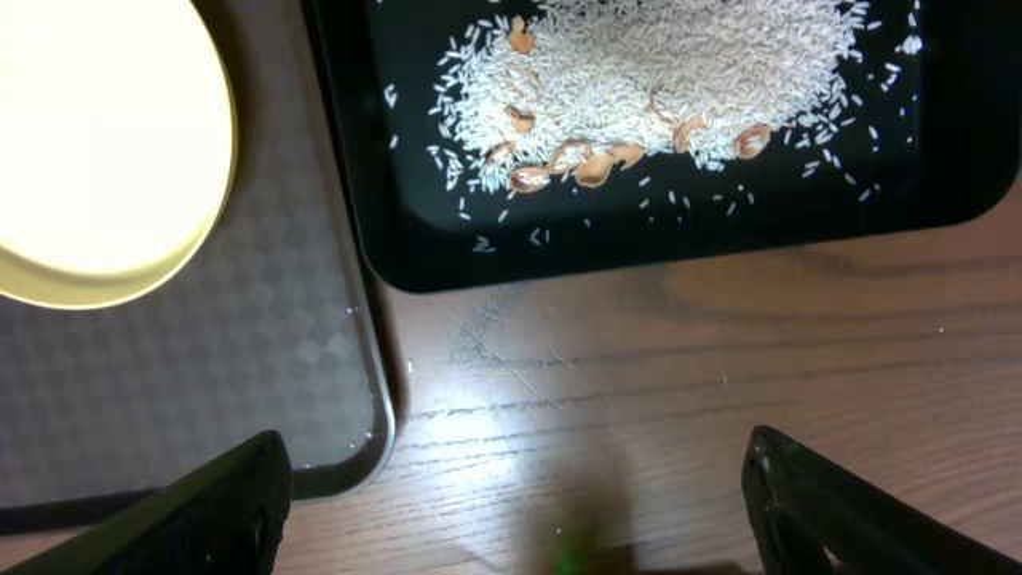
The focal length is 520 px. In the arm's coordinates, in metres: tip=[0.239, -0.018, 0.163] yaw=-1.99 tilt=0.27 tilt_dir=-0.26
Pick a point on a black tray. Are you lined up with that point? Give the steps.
Black tray: pixel (946, 174)
Going straight down, the gripper lands at: (523, 295)
Gap right in the picture: about 0.199 m
Gap up in the picture: about 0.062 m
Picture right, in the arm's axes = (cos(yaw), sin(yaw)) = (cos(-1.99), sin(-1.99)) = (-0.407, -0.913)
Picture up, in the arm's axes = (-sin(yaw), cos(yaw)) = (0.913, -0.407)
Move = gap right * picture right + gap up * picture up = 0.199 * (-0.407, -0.913) + 0.062 * (0.913, -0.407) = (-0.024, -0.207) m
Goal = tip + move = (0.239, -0.018) + (-0.024, -0.207) = (0.215, -0.225) m
Length of the move = sqrt((-0.024)^2 + (-0.207)^2) = 0.208 m
Lined up (within 0.02 m)? 0.208 >= 0.02, so no
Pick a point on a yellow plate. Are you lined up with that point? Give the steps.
Yellow plate: pixel (118, 125)
Going straight down, the gripper lands at: (523, 295)
Gap right in the picture: about -0.206 m
Gap up in the picture: about 0.086 m
Picture right, in the arm's axes = (cos(yaw), sin(yaw)) = (cos(-1.99), sin(-1.99)) = (-0.407, -0.913)
Picture up, in the arm's axes = (-sin(yaw), cos(yaw)) = (0.913, -0.407)
Move = gap right * picture right + gap up * picture up = -0.206 * (-0.407, -0.913) + 0.086 * (0.913, -0.407) = (0.162, 0.153) m
Goal = tip + move = (0.239, -0.018) + (0.162, 0.153) = (0.401, 0.135) m
Length of the move = sqrt(0.162^2 + 0.153^2) = 0.223 m
Lined up (within 0.02 m)? 0.223 >= 0.02, so no
